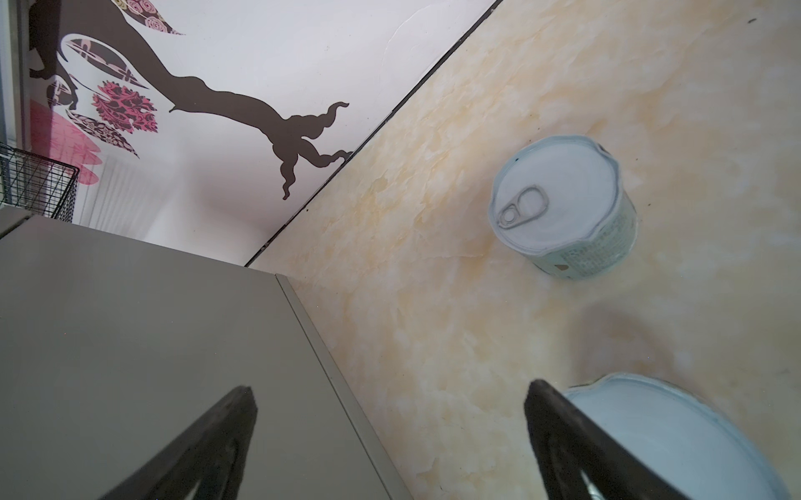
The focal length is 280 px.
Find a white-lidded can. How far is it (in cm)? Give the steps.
Pixel: (563, 214)
Edges: (535, 142), (584, 278)
Apparent span = √((584 - 535)² + (278 - 142)²) = 145 px
Real span ≈ 9.1 cm
Depth = focal length · real span / apparent span = 280 · 9.1 / 145 = 17.6 cm
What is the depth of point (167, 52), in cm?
39.1
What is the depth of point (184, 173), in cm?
54.4
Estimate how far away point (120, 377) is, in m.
0.215
